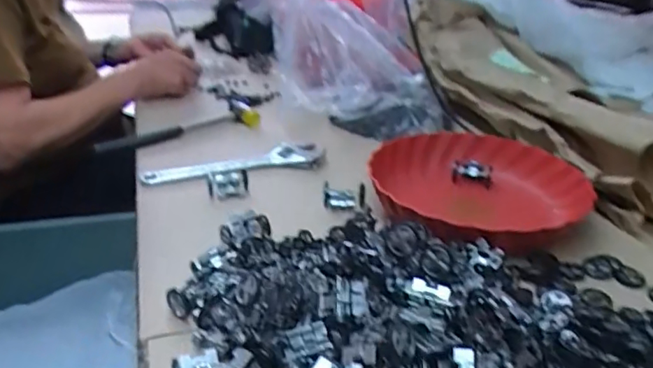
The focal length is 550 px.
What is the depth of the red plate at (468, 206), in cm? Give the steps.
Edges: (367, 164), (591, 210)
Real span across the line of sight ≈ 27.1 cm
Apparent span = √((591 - 367)² + (210 - 164)²) = 229 px
Depth = focal length × real span / apparent span = 550 × 27.1 / 229 = 65.1 cm
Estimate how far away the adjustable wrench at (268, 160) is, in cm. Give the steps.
Edges: (138, 174), (324, 154)
Real span across the line of sight ≈ 24.6 cm
Apparent span = √((324 - 138)² + (174 - 154)²) = 187 px
Depth = focal length × real span / apparent span = 550 × 24.6 / 187 = 72.4 cm
